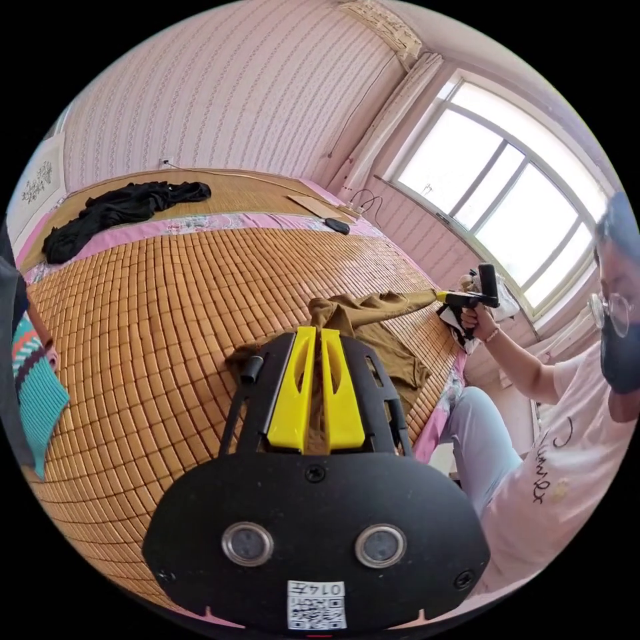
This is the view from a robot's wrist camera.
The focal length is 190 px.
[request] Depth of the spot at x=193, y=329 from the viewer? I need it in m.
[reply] 0.325 m.
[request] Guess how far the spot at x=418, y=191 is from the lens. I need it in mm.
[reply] 1590 mm.
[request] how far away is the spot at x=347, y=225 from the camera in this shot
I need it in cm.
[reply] 105.9 cm.
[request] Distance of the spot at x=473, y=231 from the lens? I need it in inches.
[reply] 53.4 in.
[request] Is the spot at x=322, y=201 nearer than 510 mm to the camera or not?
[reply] No.
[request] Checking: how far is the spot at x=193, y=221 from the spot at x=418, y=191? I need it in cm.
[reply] 216.7 cm.
